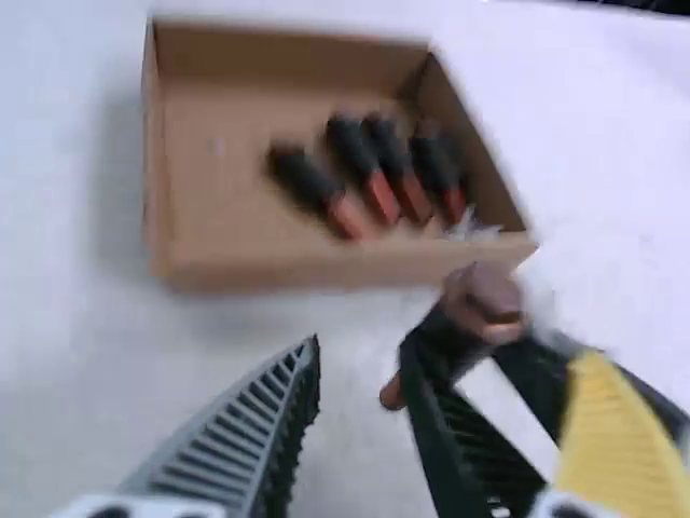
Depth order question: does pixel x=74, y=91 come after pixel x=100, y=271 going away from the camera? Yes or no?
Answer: yes
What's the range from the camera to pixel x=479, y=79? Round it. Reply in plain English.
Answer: Estimated at 12 inches.
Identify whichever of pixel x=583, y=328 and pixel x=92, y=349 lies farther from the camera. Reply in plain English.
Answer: Pixel x=583, y=328 is farther.
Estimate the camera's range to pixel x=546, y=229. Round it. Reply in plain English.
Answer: Depth: 11 inches.
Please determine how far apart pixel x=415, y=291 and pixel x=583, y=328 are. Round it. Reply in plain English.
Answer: Best guess: 3 inches.
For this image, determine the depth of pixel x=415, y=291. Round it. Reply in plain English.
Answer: About 9 inches from the camera.
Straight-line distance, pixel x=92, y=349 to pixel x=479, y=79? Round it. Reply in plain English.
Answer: Estimated: 11 inches.
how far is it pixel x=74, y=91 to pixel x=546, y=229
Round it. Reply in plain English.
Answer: About 10 inches, straight-line.
